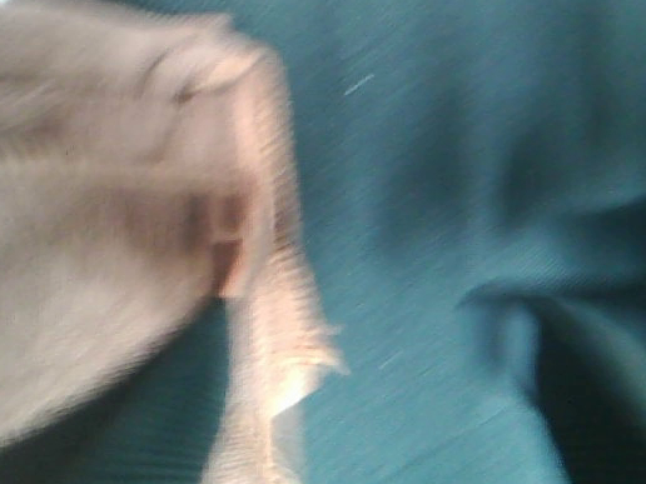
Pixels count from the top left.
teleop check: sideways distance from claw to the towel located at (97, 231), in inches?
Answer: 2.9 inches to the left, roughly.
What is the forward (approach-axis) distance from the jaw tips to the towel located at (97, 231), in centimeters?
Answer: The towel located at (97, 231) is 4.7 centimeters ahead.
